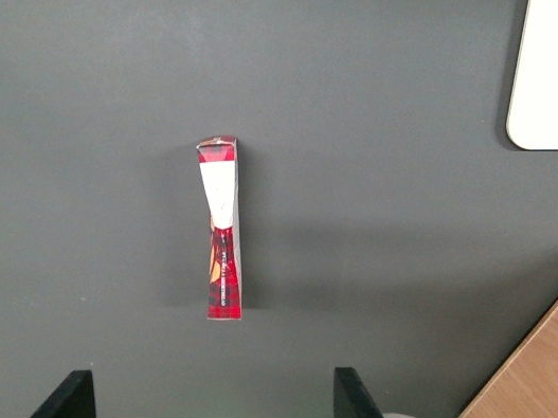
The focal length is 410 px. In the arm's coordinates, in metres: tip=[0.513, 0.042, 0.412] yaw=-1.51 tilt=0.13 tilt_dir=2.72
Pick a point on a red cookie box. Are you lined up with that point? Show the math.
Red cookie box: at (222, 228)
Where the gripper would land: (248, 196)
Error right in the picture ≈ -0.025 m
Error up in the picture ≈ -0.020 m
Picture right, in the arm's axes = (cos(yaw), sin(yaw)) = (cos(-1.51), sin(-1.51)) = (0.061, -0.998)
Picture up, in the arm's axes = (-sin(yaw), cos(yaw)) = (0.998, 0.061)
Move = error right · picture right + error up · picture up = -0.025 · (0.061, -0.998) + (-0.020) · (0.998, 0.061) = (-0.021, 0.024) m
Goal = tip + move = (0.513, 0.042) + (-0.021, 0.024) = (0.492, 0.066) m
Length of the move = √((-0.021)² + 0.024²) = 0.032 m
Lined up (within 0.02 m)? 0.032 ≥ 0.02, so no
